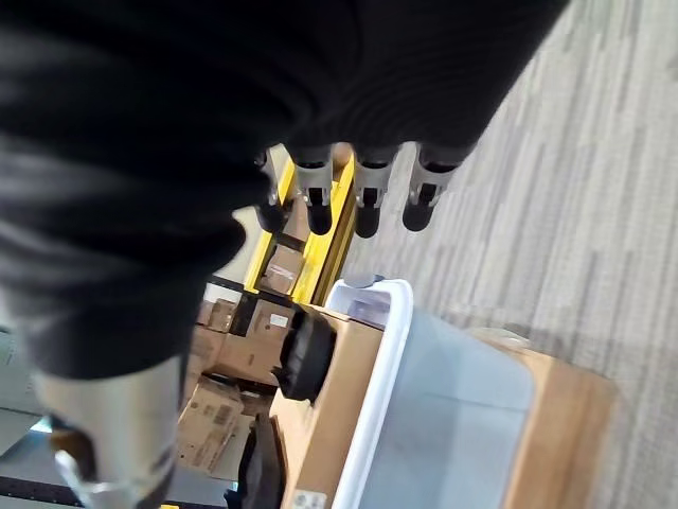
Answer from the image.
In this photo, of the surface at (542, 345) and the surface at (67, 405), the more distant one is the surface at (542, 345).
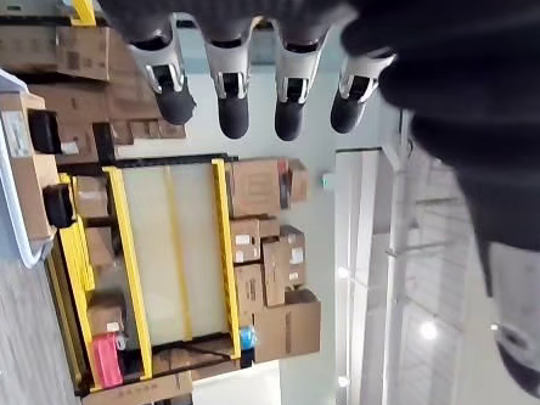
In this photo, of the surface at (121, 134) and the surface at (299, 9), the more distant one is the surface at (121, 134).
